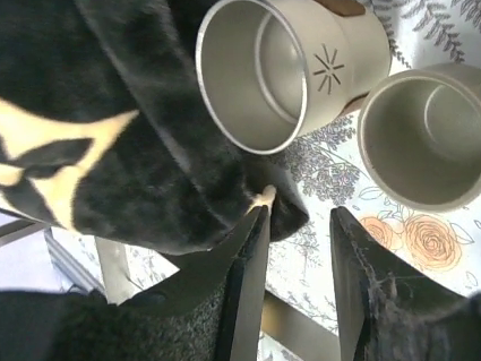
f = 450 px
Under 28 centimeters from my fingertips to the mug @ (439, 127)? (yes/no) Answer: Yes.
